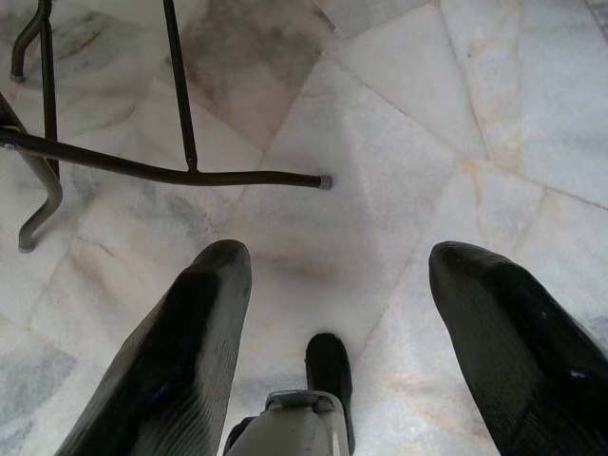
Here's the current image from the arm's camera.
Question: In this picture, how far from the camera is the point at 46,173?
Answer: The distance between the lens and the point at 46,173 is 21.1 inches.

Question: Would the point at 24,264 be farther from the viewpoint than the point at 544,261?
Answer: yes

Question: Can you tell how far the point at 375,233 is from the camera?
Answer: From the look of it, the point at 375,233 is 26.6 inches from the camera.

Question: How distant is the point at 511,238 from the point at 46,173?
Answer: The distance of the point at 46,173 from the point at 511,238 is about 28.8 inches.

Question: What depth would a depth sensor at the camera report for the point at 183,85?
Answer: The point at 183,85 lies at roughly 25.4 inches from the camera.

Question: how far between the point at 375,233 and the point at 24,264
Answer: The distance separating the point at 375,233 and the point at 24,264 is roughly 28.3 inches.

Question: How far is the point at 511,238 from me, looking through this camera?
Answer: The range from the camera to the point at 511,238 is 25.4 inches.

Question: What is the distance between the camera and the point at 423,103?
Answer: The scene depth at the point at 423,103 is 28.2 inches.

